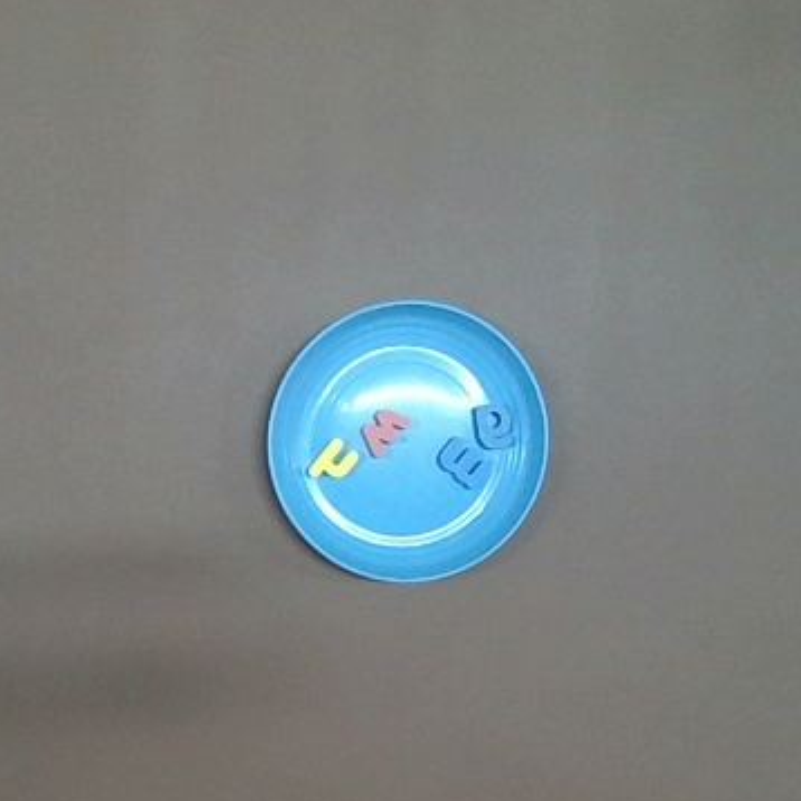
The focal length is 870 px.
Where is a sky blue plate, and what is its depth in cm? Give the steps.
Position in the image: (410, 410)
Endpoints: (408, 300), (408, 580)
Apparent size = 580 - 300 = 280 px
Physical size ≈ 19.7 cm
Distance = focal length × physical size / apparent size = 870 × 19.7 / 280 = 61.2 cm
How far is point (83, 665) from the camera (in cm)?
65.1
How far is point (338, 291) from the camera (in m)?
0.619
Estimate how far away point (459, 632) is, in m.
0.647
